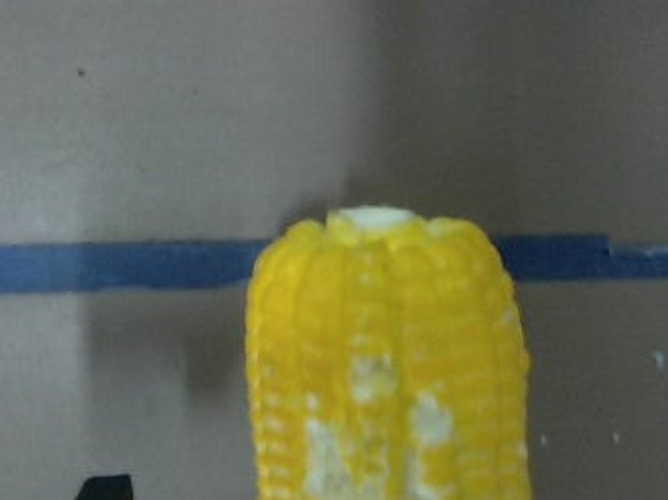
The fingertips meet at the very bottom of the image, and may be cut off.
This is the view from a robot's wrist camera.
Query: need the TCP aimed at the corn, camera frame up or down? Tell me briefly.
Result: The answer is up.
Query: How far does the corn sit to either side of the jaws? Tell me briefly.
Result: Close to 0.4cm to the left.
